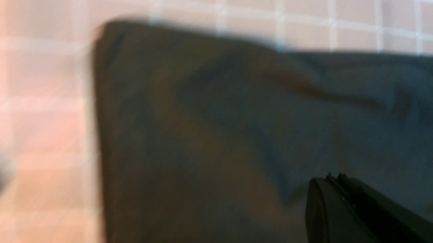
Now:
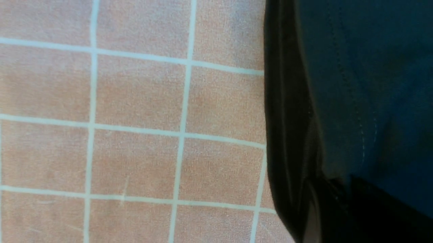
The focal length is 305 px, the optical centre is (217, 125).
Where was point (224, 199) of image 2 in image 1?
out of view
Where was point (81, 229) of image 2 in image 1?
out of view
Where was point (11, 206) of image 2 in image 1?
out of view
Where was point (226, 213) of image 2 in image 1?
out of view
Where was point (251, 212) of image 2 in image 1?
out of view
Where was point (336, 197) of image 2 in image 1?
on the gripper
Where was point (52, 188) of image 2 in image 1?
out of view
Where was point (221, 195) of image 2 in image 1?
out of view
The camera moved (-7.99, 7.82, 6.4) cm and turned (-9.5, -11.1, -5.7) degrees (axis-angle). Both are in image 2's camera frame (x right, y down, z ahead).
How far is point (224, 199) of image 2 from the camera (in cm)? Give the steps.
In image 1: out of view, so can't triangulate
Depth ≈ 17.5 cm
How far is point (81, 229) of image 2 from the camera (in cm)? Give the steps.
In image 1: out of view, so can't triangulate
Depth ≈ 17.2 cm
